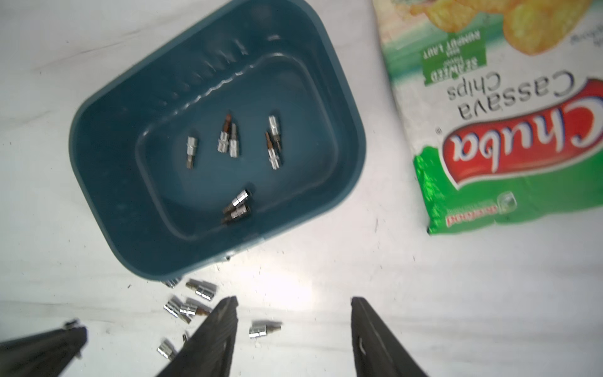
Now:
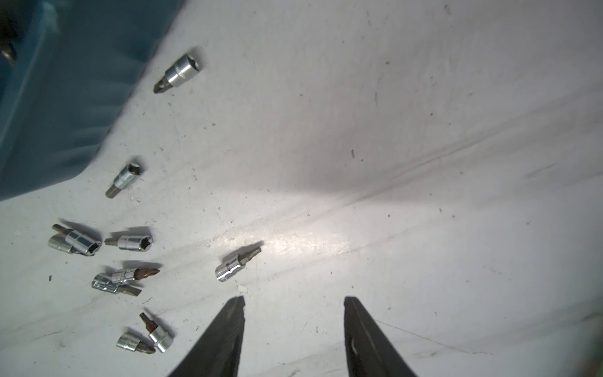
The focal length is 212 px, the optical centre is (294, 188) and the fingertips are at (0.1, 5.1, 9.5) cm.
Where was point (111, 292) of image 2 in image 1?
[174, 315]
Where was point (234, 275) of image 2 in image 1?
[259, 337]
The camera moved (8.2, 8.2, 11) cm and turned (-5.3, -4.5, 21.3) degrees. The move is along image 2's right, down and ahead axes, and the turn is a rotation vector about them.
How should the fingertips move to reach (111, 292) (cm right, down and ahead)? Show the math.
Match in image 1: (174, 315)
Lens distortion: small
Without the rotation = (174, 315) rotated by (5.3, 4.5, -21.3) degrees = (246, 315)
Disparity in x = 246 − 111 = 135 px
Pixels from centre = 246 − 294 = -48 px
Depth = (focal length × move right − pixels from centre × move ahead) ÷ disparity = (212 × 8.2 − (-48) × 11) ÷ 135 = (1738.4 − (-528)) ÷ 135 = 2266.4 ÷ 135 = 16.8 cm
Right of the camera ≈ -14.6 cm
Down from the camera ≈ 7.7 cm
Offset = (right, down, depth) − fingertips = (-14.6, 7.7, 16.8) − (0.1, 5.1, 9.5) = (-14.7, 2.6, 7.3) cm
Between the fingers? no
